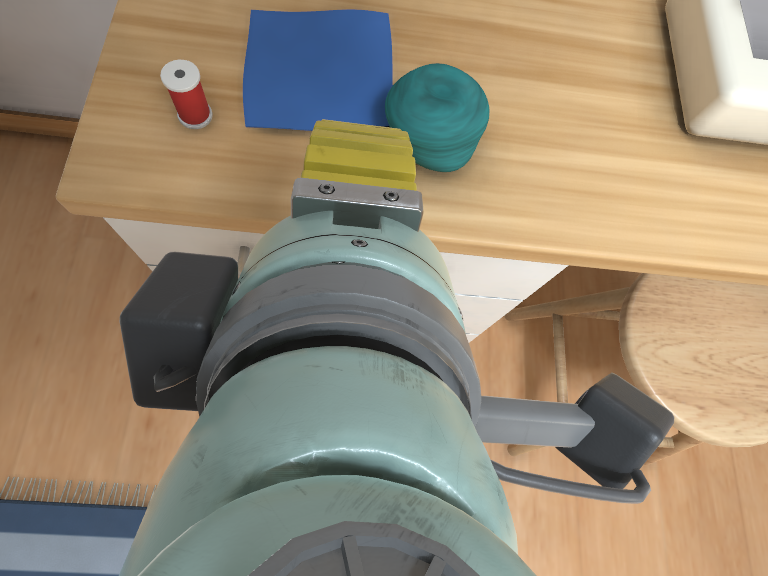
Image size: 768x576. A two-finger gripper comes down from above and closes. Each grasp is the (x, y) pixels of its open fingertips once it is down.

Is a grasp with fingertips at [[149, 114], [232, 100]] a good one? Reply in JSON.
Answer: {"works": true}

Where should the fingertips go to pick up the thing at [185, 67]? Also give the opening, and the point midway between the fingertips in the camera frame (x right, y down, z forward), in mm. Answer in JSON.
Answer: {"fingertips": [[158, 110], [221, 94]], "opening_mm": 50, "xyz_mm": [-155, -149, 395]}

